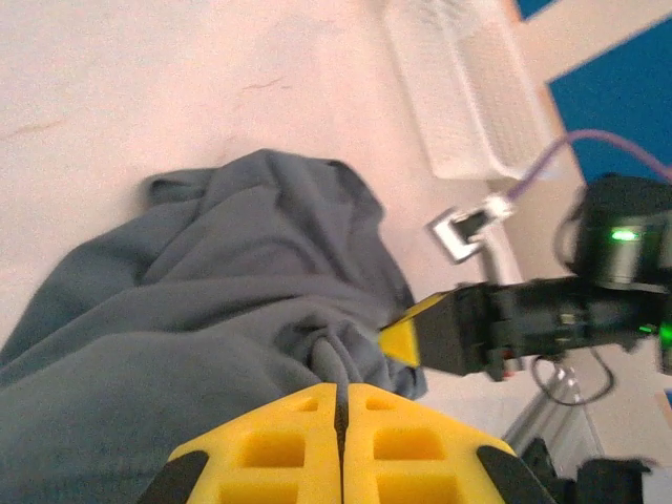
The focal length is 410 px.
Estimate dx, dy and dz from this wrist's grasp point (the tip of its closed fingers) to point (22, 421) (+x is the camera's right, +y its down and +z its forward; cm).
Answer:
(-13.7, 3.9, 8.3)

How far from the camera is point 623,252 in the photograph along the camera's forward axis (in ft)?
0.843

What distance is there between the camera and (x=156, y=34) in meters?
0.348

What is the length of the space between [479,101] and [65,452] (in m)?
0.757

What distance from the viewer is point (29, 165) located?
258 millimetres

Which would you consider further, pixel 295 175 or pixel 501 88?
pixel 501 88

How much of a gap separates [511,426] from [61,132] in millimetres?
596

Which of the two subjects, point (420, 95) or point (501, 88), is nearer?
point (420, 95)

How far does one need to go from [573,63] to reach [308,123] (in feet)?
1.624

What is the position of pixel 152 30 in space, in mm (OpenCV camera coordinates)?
(-156, -187, 346)

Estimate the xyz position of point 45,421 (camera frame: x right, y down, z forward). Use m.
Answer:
(-0.126, 0.074, 0.177)

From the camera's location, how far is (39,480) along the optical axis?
0.552ft

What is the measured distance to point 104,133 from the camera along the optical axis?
29.5 centimetres

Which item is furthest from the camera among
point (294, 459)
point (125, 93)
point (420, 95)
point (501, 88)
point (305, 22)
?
point (501, 88)

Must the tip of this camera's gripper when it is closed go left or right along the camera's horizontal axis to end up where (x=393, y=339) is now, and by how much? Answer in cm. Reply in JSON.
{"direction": "right", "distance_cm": 4.2}

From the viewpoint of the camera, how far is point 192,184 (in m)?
0.318

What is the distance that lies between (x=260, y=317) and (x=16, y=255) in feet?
0.484

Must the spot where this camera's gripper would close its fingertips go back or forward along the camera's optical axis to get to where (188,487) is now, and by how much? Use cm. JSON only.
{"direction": "back", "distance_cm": 3.8}

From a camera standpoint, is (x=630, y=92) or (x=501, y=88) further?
(x=501, y=88)

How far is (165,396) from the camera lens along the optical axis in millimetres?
194

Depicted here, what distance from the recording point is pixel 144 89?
32.6cm

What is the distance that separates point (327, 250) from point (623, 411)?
2.162ft

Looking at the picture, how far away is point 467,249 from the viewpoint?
0.313 m

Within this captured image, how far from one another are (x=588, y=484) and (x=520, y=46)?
0.665 meters

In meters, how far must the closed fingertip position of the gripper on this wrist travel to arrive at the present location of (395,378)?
0.318

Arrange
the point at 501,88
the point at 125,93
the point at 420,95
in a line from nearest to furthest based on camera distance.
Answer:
the point at 125,93, the point at 420,95, the point at 501,88

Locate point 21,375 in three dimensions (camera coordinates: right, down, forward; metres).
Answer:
(-0.161, 0.063, 0.209)
